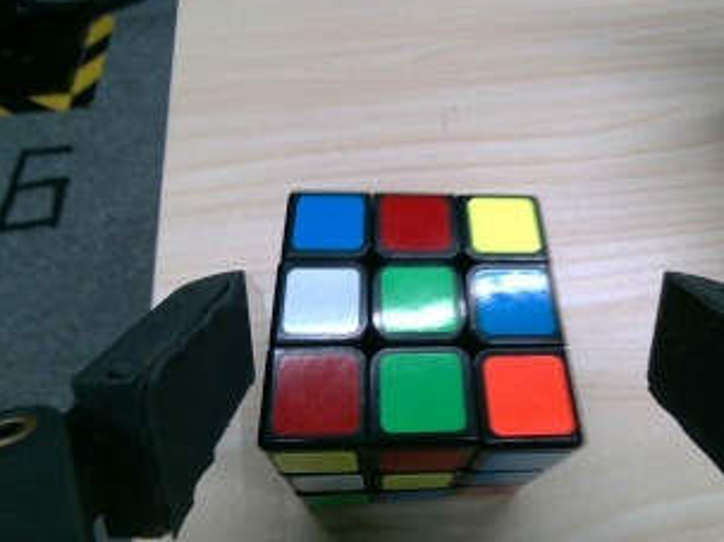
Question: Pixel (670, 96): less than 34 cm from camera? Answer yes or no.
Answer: Yes

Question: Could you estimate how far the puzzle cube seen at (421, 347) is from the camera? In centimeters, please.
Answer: 9.5

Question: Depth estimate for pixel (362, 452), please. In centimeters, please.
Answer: 8.8

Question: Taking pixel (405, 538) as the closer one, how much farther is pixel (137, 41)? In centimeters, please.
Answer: 115.2

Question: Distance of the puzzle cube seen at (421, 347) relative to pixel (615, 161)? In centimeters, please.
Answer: 14.5

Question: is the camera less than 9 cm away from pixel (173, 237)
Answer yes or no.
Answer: No

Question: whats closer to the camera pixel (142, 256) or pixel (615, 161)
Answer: pixel (615, 161)

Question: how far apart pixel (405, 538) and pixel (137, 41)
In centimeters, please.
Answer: 141.1

